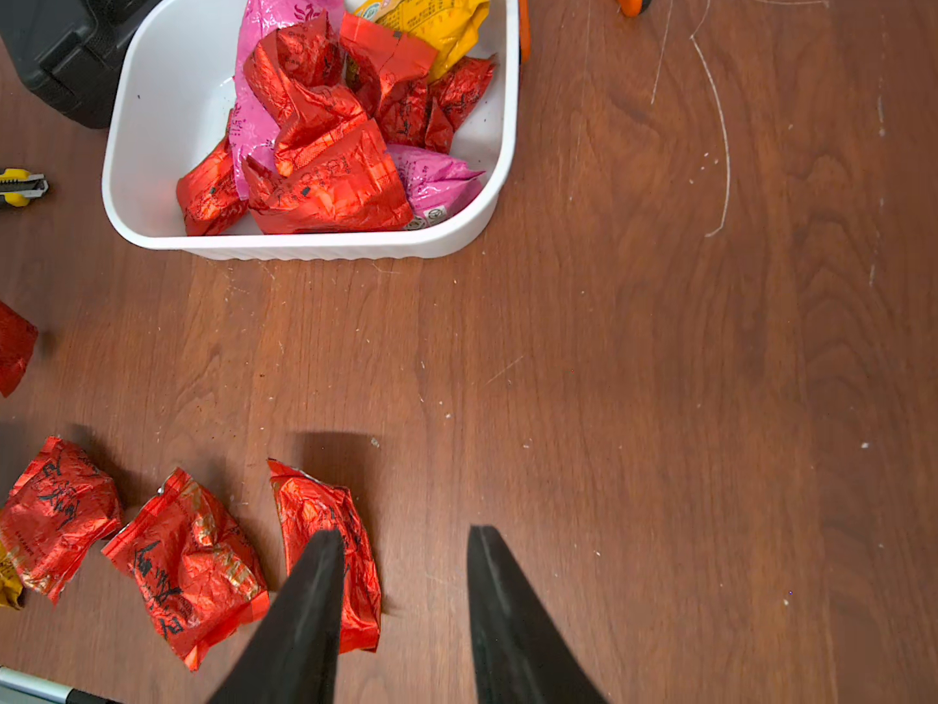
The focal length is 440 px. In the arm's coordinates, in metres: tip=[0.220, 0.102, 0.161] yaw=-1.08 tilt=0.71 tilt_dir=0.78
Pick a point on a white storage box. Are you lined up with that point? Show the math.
White storage box: at (175, 93)
Going straight down, the gripper lands at: (477, 469)
Offset right in the picture ≈ -0.207 m
Offset up in the picture ≈ 0.234 m
Picture right, in the arm's axes = (cos(yaw), sin(yaw)) = (cos(-1.08), sin(-1.08)) = (0.471, -0.882)
Picture up, in the arm's axes = (-sin(yaw), cos(yaw)) = (0.882, 0.471)
Move = offset right × picture right + offset up × picture up = -0.207 × (0.471, -0.882) + 0.234 × (0.882, 0.471) = (0.109, 0.293) m
Target = tip + move = (0.220, 0.102) + (0.109, 0.293) = (0.329, 0.395) m
Length of the move = √(0.109² + 0.293²) = 0.313 m
Lined up (within 0.02 m)? 0.313 ≥ 0.02, so no
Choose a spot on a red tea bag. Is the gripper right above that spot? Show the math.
Red tea bag: at (62, 510)
Going straight down, the gripper lands at: (477, 469)
Offset right in the picture ≈ -0.254 m
Offset up in the picture ≈ -0.030 m
Picture right, in the arm's axes = (cos(yaw), sin(yaw)) = (cos(-1.08), sin(-1.08)) = (0.471, -0.882)
Picture up, in the arm's axes = (-sin(yaw), cos(yaw)) = (0.882, 0.471)
Move = offset right × picture right + offset up × picture up = -0.254 × (0.471, -0.882) + (-0.030) × (0.882, 0.471) = (-0.146, 0.210) m
Target = tip + move = (0.220, 0.102) + (-0.146, 0.210) = (0.074, 0.312) m
Length of the move = √((-0.146)² + 0.210²) = 0.256 m
Lined up (within 0.02 m)? 0.256 ≥ 0.02, so no
